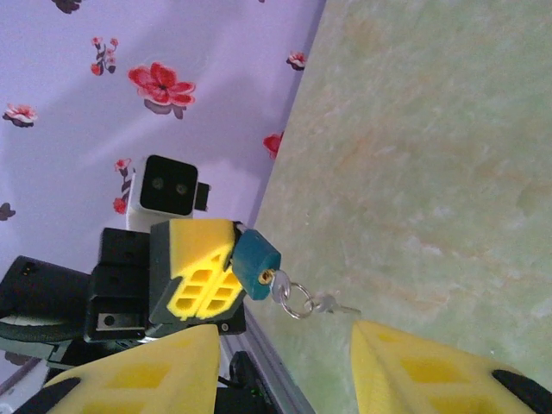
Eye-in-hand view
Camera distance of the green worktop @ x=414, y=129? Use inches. Roughly 12.3 inches.
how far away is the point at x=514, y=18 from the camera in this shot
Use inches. Roughly 9.8 inches from the viewpoint.
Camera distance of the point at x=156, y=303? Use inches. 7.1 inches, roughly.
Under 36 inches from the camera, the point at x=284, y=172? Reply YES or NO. YES
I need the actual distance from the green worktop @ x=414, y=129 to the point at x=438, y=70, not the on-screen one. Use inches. 2.2 inches or so.
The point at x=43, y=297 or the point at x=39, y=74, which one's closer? It looks like the point at x=43, y=297 is nearer.
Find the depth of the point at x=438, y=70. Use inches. Roughly 12.0 inches from the viewpoint.
